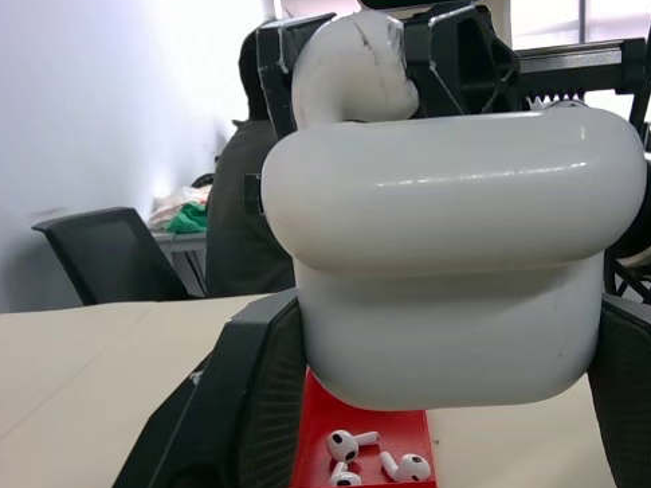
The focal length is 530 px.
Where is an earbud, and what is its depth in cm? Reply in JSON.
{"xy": [414, 468], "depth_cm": 27.1}
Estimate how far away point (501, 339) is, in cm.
8.2
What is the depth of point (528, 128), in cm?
7.4
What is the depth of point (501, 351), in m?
0.083
